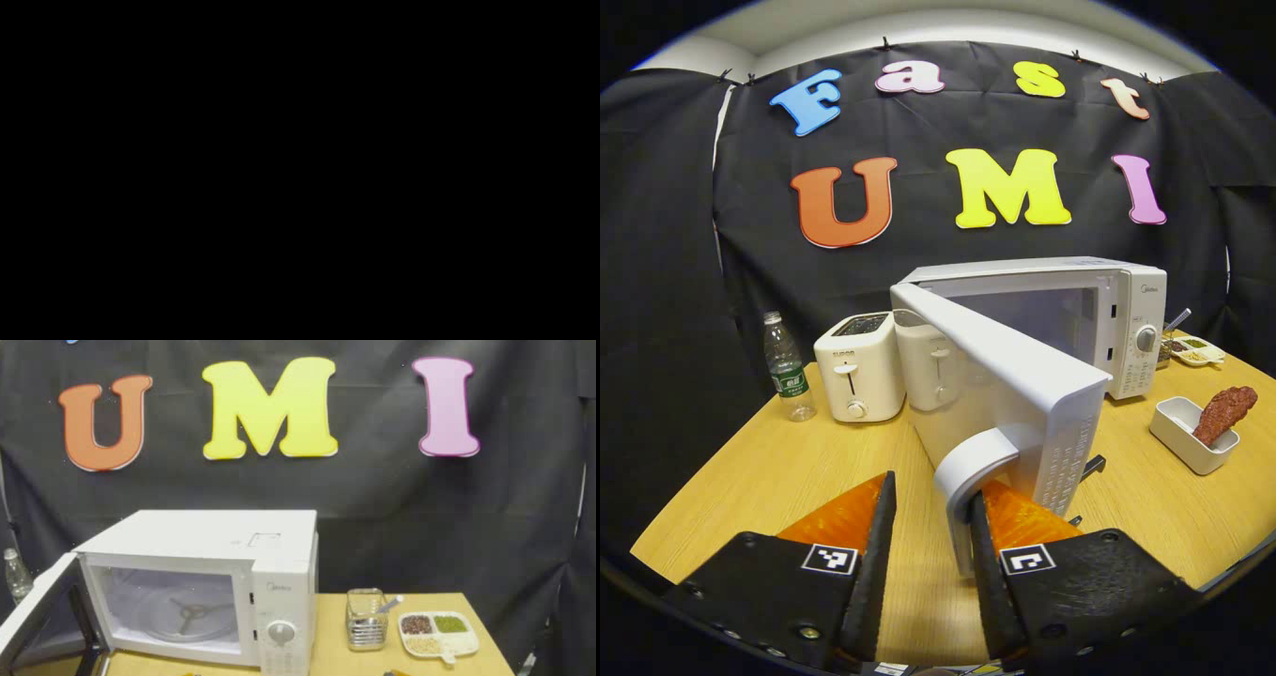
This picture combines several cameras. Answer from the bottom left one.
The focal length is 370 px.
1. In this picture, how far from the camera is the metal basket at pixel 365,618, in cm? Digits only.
63.4
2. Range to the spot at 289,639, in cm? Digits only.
50.5
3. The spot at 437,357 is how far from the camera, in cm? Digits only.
86.4
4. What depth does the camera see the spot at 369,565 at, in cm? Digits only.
98.2
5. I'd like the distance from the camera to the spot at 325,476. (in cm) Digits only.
94.8
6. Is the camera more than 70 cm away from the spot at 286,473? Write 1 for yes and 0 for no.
1
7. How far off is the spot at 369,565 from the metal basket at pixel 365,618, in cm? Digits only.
36.0
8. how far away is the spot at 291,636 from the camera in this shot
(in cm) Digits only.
50.4
